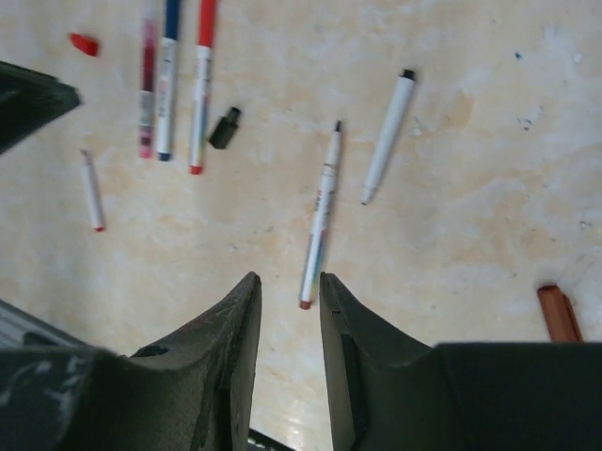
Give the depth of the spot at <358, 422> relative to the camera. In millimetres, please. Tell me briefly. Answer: Along the camera's viewing axis, the spot at <358, 422> is 62 mm out.
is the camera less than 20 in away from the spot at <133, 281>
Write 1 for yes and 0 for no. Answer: 1
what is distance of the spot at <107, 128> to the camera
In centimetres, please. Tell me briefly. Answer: The spot at <107, 128> sits 36.6 cm from the camera.
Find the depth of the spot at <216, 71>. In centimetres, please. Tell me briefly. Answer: Relative to the camera, the spot at <216, 71> sits at a depth of 28.8 cm.
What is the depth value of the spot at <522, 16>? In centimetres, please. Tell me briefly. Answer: Measured from the camera, the spot at <522, 16> is 18.7 cm away.
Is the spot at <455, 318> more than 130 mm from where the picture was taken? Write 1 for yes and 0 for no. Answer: 1
